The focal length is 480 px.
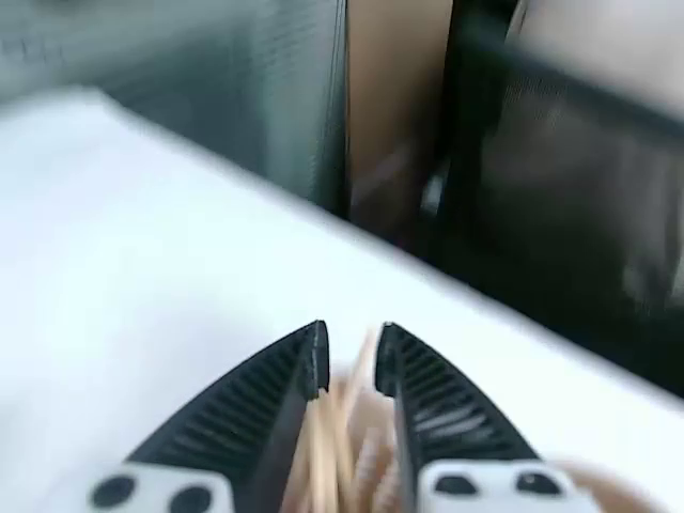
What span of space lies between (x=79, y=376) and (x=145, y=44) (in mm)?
598

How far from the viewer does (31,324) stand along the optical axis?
38.8 cm

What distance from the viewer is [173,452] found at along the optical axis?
0.275 feet

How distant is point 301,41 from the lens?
3.311 feet

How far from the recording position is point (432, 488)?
75 mm

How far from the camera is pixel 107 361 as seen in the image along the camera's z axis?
0.373m

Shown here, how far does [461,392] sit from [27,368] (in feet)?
1.236

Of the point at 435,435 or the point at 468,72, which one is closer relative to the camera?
the point at 435,435

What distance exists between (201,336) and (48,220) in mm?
210

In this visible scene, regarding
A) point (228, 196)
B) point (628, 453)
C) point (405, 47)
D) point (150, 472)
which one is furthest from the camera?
point (405, 47)

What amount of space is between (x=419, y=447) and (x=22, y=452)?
0.343m

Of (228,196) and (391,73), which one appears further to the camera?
(391,73)

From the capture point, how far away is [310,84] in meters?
1.088

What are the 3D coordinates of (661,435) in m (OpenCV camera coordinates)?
(0.235, 0.136, 0.367)

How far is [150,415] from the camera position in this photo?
347 millimetres

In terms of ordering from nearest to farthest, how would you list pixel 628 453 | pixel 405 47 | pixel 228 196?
1. pixel 628 453
2. pixel 228 196
3. pixel 405 47

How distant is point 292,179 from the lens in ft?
3.878

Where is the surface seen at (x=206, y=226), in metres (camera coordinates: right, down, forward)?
(-0.148, -0.031, 0.487)

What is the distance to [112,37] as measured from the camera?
718mm

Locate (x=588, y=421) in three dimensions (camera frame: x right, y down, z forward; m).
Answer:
(0.180, 0.126, 0.370)

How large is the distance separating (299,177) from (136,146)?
0.656 m

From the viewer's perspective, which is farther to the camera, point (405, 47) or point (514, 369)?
point (405, 47)

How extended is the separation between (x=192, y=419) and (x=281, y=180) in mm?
1090
